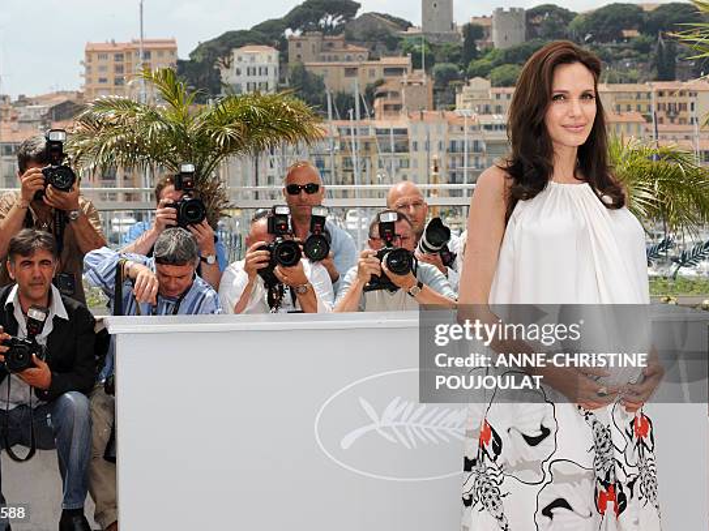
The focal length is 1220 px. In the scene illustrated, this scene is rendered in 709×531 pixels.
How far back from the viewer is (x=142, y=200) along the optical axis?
22.4 feet

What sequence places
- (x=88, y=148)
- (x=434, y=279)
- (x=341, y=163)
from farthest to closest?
(x=341, y=163) > (x=88, y=148) > (x=434, y=279)

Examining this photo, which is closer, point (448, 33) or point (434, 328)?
point (434, 328)

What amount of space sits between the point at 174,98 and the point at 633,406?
453cm

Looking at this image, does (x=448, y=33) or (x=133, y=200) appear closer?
(x=133, y=200)

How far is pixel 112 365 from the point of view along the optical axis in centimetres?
415

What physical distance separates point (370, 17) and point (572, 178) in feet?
96.8

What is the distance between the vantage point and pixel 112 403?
4.02 metres

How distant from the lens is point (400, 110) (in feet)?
102

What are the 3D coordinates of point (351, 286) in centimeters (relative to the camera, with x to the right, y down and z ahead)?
(-1, 7, 389)

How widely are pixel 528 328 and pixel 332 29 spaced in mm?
28749

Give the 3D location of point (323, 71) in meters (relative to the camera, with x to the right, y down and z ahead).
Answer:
(-0.76, -4.72, 29.53)

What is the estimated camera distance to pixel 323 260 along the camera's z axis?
4.48 m

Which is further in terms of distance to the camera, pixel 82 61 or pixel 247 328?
pixel 82 61

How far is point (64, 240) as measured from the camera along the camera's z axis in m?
4.55

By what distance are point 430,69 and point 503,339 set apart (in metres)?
29.5

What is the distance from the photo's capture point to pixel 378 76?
1285 inches

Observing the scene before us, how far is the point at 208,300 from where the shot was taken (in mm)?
3991

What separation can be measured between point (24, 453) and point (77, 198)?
3.11ft

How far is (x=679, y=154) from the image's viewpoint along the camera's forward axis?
257 inches

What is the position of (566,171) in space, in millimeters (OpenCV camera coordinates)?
(467, -208, 2692)

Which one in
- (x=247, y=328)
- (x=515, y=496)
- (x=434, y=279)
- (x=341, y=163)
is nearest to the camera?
(x=515, y=496)

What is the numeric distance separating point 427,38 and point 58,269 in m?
27.2
